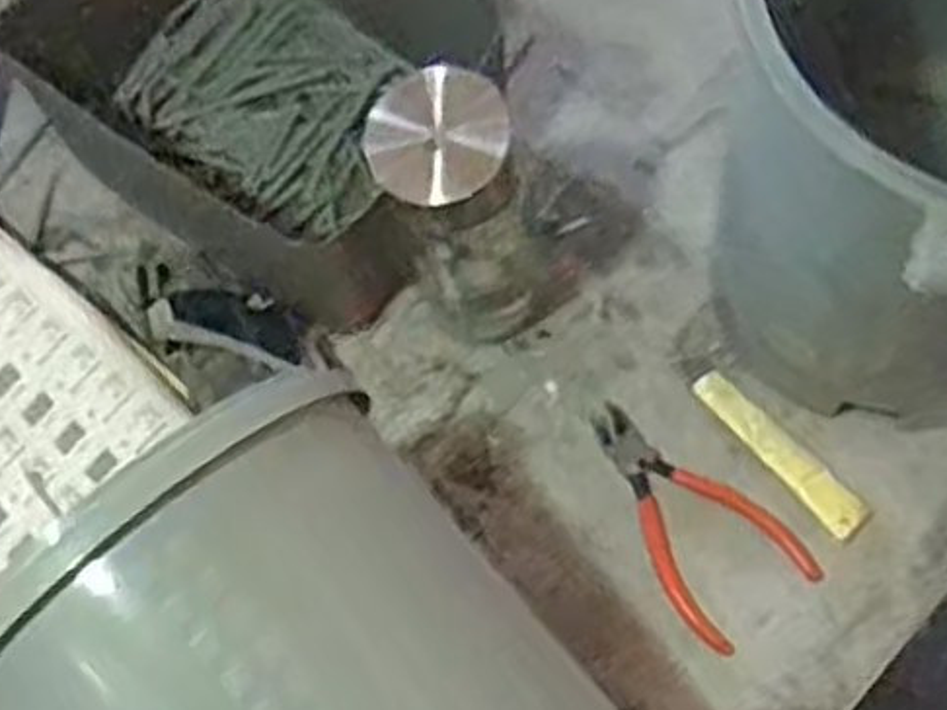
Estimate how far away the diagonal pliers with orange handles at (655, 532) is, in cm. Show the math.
Edges: (591, 417), (823, 579)
Actual size ≈ 15.6 cm
Size in the image = √((823 − 591)² + (579 − 417)²) = 283 px
Focal length ≈ 1310 px
Distance from the camera = focal length × actual size / size in the image = 1310 × 15.6 / 283 = 72.2 cm
